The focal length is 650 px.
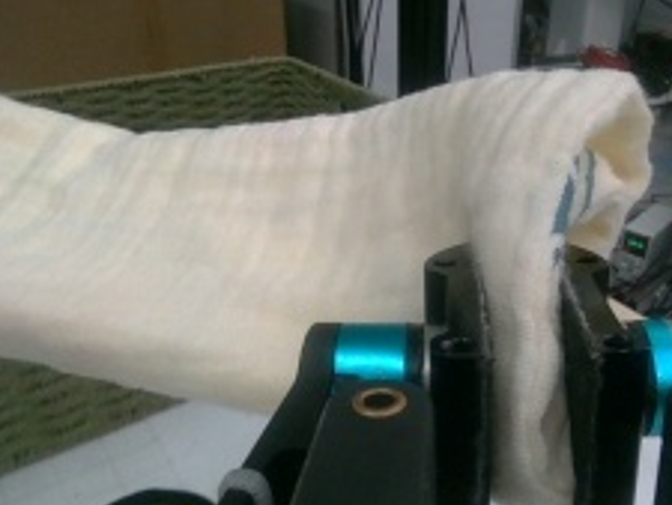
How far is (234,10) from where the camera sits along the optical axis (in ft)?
6.129

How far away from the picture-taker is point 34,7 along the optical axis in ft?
5.630

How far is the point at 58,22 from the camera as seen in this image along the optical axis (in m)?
1.745

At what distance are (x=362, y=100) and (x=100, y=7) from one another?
1.467 m

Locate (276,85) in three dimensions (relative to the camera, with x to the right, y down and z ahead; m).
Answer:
(-0.052, -0.153, 0.618)

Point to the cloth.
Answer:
[183, 285]

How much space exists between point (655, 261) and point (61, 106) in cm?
146.6

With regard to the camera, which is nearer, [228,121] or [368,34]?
[228,121]

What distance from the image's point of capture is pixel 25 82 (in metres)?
1.785

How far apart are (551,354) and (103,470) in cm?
31.5

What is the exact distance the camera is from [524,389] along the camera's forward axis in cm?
8.5

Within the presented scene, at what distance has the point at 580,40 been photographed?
2795mm

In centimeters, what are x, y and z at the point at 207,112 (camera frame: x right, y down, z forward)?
(-10.9, -12.2, 59.8)

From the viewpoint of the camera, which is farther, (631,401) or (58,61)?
(58,61)

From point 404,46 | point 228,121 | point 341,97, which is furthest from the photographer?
point 404,46

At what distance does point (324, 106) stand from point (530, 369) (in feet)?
1.664

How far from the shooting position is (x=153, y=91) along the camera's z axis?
570mm

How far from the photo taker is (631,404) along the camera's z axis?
0.074 m
